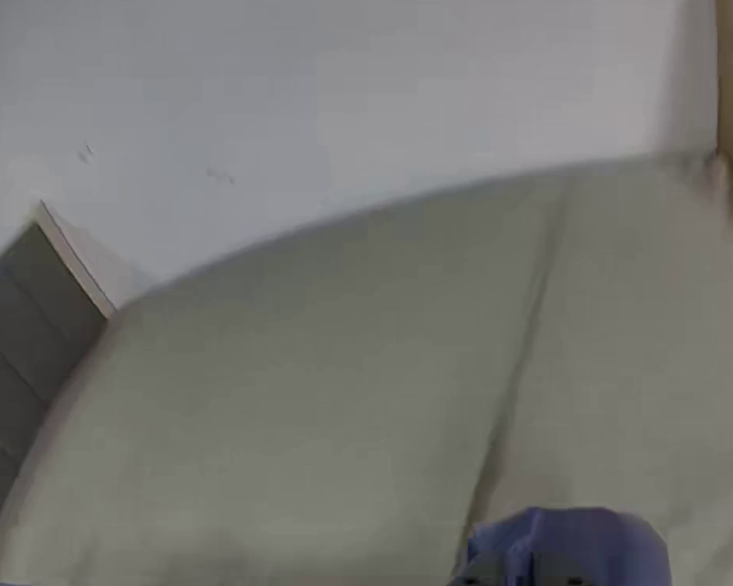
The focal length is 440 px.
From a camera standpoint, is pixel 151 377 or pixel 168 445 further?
pixel 151 377

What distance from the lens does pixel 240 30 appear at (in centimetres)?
72.9

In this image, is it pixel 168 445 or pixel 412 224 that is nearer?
pixel 168 445

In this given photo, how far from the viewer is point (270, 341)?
2.082 ft

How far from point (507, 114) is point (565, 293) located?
0.41 metres

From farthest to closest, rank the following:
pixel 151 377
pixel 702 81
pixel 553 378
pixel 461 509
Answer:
pixel 151 377 → pixel 702 81 → pixel 553 378 → pixel 461 509

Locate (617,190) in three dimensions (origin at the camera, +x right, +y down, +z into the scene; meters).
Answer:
(0.363, -0.171, 0.586)

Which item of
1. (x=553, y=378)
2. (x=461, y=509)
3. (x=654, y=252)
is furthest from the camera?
(x=654, y=252)

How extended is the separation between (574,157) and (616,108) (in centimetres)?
11.8

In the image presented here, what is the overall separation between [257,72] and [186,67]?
0.16 metres

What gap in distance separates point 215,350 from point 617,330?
1.926 ft

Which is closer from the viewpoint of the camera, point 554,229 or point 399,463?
point 399,463

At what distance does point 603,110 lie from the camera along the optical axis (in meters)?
0.65

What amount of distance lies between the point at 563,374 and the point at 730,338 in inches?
6.56

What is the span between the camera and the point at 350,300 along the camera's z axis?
62.1 cm

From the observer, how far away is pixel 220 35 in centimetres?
74.0

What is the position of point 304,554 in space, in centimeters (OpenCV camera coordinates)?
(-6.6, 21.3, 33.5)

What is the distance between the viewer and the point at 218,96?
32.10 inches

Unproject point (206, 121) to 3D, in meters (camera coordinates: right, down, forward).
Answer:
(-0.339, -0.346, 0.852)

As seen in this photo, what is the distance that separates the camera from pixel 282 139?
0.84 m

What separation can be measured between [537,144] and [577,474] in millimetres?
618

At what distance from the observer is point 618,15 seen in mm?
552

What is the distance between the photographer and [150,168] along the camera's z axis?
945mm
